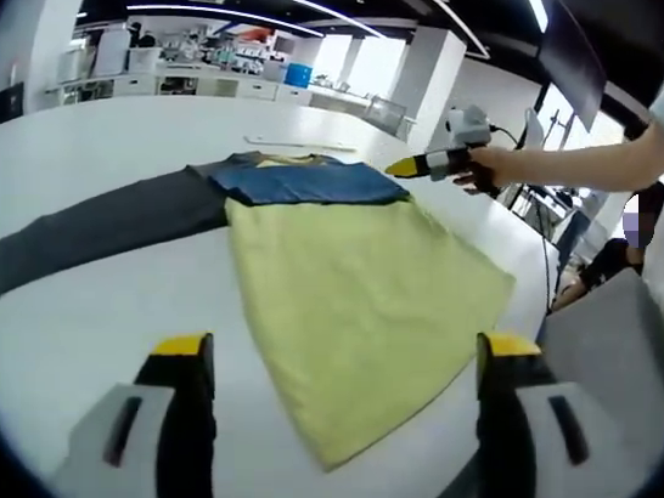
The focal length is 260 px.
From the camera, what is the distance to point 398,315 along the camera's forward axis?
0.22 m

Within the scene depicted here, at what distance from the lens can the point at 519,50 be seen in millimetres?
2382

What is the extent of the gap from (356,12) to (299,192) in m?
5.99

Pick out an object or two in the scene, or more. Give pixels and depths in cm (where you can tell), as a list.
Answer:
- blue sleeve [308, 181]: 37.9 cm
- yellow garment [363, 296]: 22.9 cm
- white table [90, 309]

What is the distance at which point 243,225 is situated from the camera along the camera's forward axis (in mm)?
246

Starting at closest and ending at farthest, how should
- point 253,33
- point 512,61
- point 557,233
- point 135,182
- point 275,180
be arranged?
point 135,182 → point 275,180 → point 557,233 → point 512,61 → point 253,33

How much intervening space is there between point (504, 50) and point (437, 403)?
5355 mm

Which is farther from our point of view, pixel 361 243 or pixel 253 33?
pixel 253 33

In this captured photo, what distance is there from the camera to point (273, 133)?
0.57 m

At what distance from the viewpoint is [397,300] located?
237 mm

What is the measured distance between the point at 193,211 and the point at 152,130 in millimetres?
349

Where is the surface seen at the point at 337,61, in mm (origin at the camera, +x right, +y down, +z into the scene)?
(95, -4956, 5464)

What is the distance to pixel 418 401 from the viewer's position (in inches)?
6.15

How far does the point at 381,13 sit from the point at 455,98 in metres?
2.41

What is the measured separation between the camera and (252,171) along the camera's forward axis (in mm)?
347

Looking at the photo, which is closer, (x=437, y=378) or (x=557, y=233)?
(x=437, y=378)

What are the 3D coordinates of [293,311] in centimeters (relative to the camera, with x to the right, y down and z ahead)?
(-3.0, 4.9, 19.3)

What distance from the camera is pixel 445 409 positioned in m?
0.15
